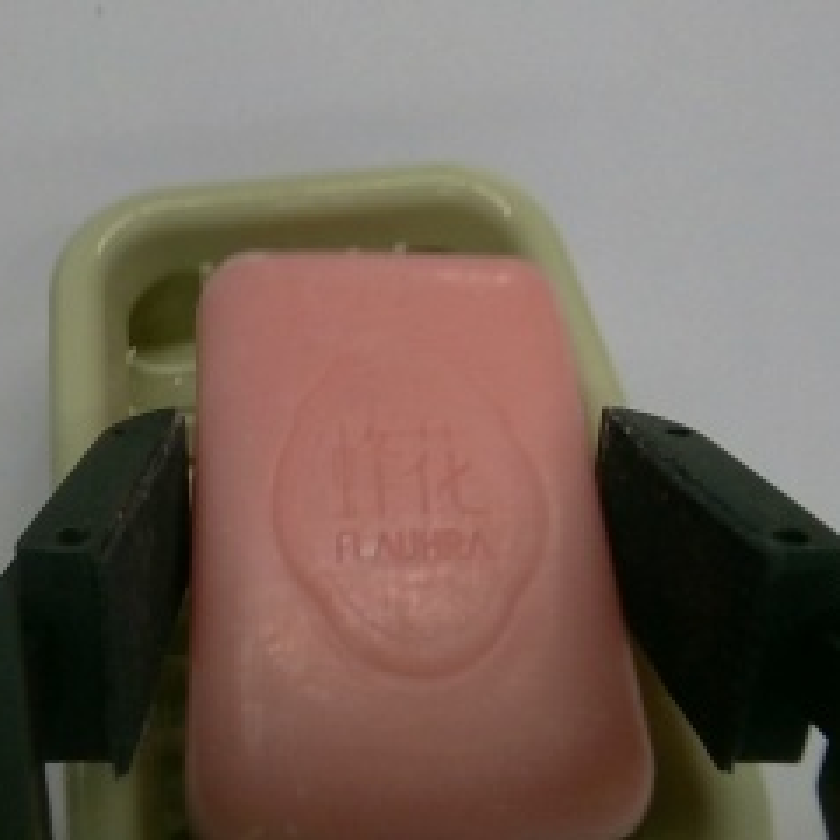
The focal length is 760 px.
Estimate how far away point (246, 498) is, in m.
0.078
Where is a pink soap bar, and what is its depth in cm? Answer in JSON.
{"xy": [411, 561], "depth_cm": 7.5}
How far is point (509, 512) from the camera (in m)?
0.078
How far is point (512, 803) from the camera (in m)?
0.070
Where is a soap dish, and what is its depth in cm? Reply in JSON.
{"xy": [96, 299], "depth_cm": 12.1}
